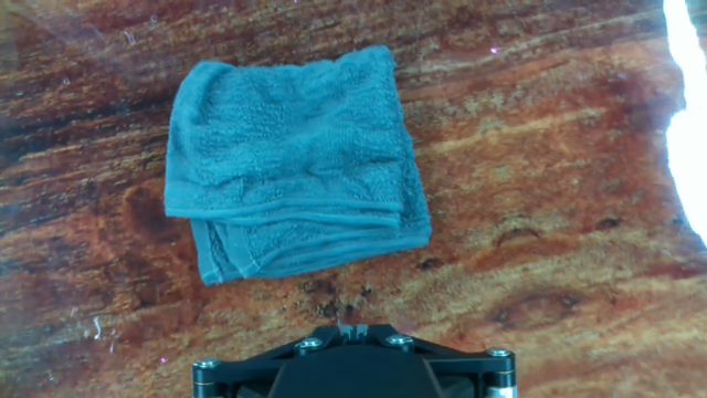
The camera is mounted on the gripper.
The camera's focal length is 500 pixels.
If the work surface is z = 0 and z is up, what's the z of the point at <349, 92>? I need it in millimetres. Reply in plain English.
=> The point at <349, 92> is 24 mm above the work surface.
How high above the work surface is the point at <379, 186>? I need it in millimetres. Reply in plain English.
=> The point at <379, 186> is 33 mm above the work surface.
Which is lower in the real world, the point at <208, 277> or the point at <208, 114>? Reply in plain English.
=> Of the point at <208, 277> and the point at <208, 114>, the point at <208, 277> is lower.
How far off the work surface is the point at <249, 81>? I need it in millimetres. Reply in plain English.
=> The point at <249, 81> is 32 mm above the work surface.
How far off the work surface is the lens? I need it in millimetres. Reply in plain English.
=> The lens's height over the work surface is 408 mm.
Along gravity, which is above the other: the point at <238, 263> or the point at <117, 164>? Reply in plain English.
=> Of the point at <238, 263> and the point at <117, 164>, the point at <238, 263> is higher.
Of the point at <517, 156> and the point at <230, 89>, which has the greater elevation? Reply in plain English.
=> Of the point at <517, 156> and the point at <230, 89>, the point at <230, 89> is higher.
